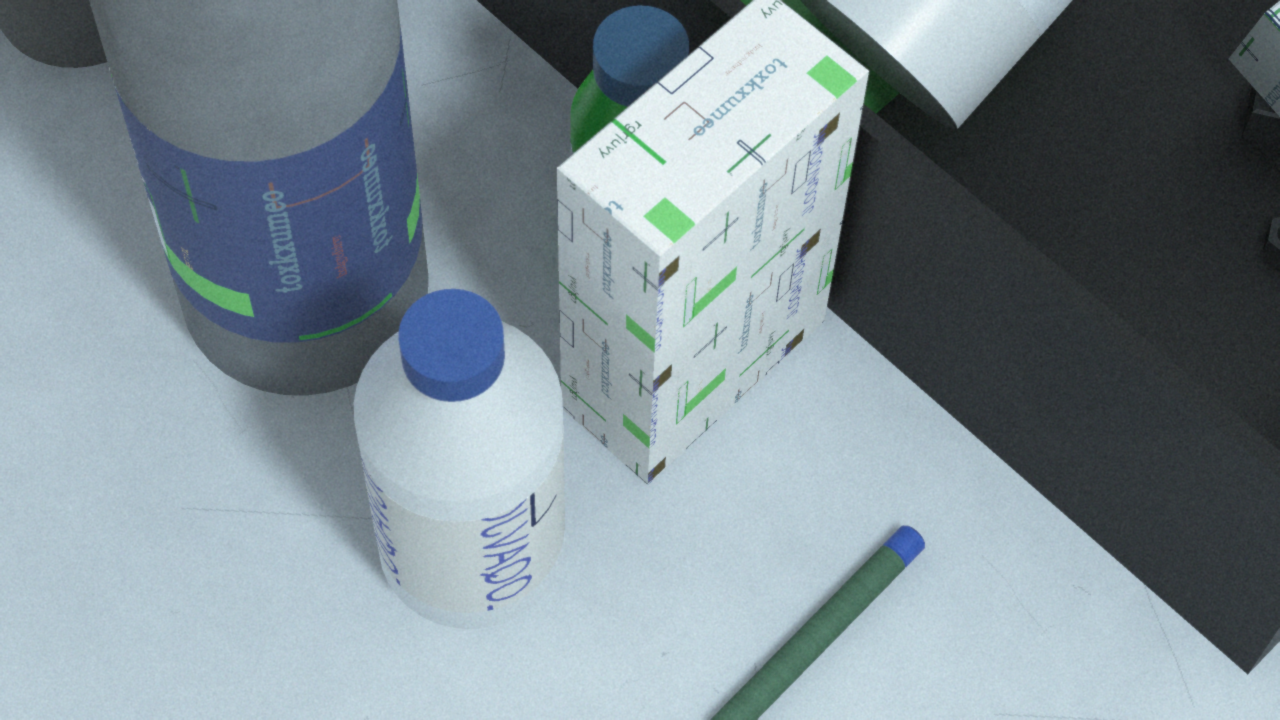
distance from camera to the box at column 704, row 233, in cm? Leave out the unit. 74.1
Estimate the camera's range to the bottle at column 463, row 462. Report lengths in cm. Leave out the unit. 74.3
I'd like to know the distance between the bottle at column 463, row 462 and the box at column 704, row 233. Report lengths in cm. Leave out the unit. 9.7
